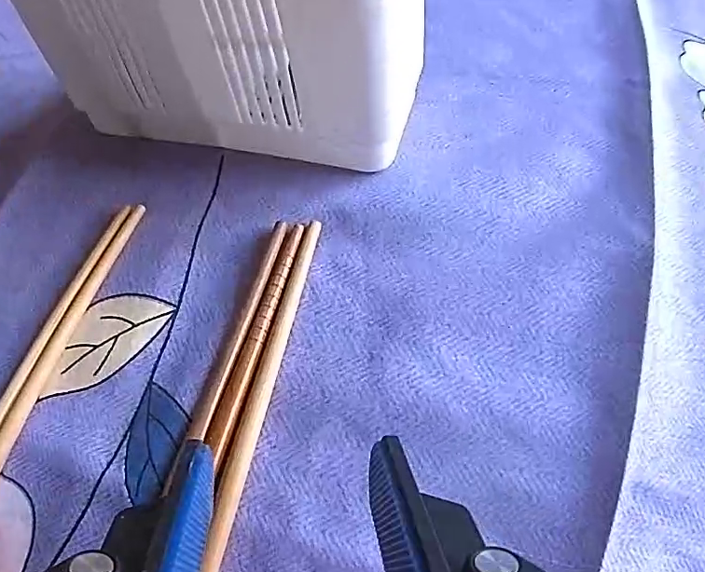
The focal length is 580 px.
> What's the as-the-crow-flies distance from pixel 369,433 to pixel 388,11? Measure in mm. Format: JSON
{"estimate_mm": 117}
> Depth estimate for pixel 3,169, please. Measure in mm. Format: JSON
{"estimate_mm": 225}
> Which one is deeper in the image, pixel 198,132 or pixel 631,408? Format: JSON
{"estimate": "pixel 198,132"}
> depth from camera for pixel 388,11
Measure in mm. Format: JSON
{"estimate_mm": 143}
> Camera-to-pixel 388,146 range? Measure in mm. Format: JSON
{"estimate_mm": 192}
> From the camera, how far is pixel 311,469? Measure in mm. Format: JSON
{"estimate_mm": 155}
